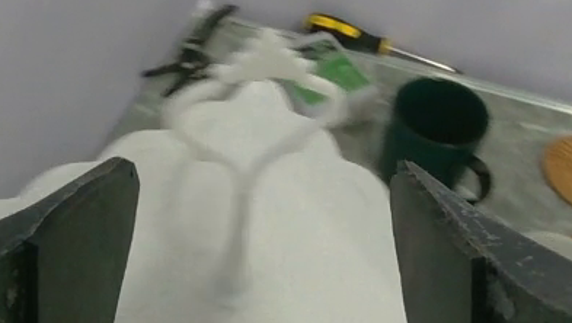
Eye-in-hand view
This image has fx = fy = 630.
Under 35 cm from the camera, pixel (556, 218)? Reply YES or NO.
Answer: NO
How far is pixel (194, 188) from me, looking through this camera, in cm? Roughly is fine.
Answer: 25 cm
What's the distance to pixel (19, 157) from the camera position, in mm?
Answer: 477 mm
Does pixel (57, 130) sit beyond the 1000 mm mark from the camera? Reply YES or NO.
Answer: NO
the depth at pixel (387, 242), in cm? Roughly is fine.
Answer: 25 cm
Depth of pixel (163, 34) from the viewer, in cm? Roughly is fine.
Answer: 69 cm
